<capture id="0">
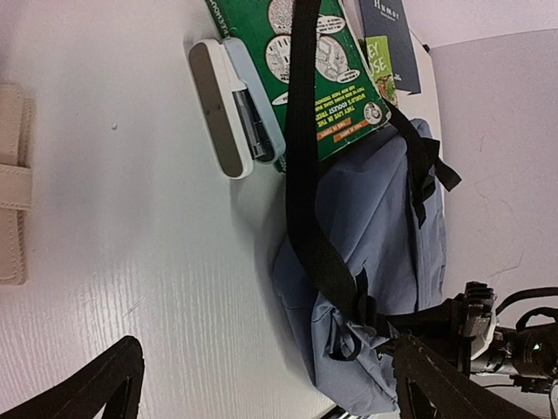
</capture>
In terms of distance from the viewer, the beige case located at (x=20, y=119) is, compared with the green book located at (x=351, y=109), closer.
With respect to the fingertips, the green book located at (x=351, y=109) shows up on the right side of the frame.
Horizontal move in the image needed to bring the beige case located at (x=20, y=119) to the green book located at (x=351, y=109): right.
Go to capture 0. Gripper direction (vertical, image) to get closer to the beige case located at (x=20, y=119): up.
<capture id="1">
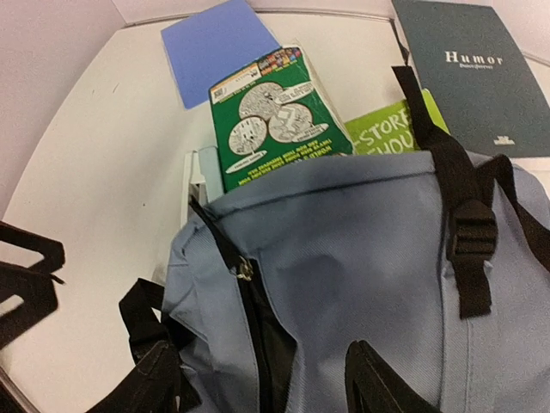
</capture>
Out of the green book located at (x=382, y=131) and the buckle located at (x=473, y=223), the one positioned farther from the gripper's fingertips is the green book.
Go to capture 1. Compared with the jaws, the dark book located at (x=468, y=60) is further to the right in the image.
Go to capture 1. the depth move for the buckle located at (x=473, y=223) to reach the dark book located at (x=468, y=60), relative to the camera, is farther
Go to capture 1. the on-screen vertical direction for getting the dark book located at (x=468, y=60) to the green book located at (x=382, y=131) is down
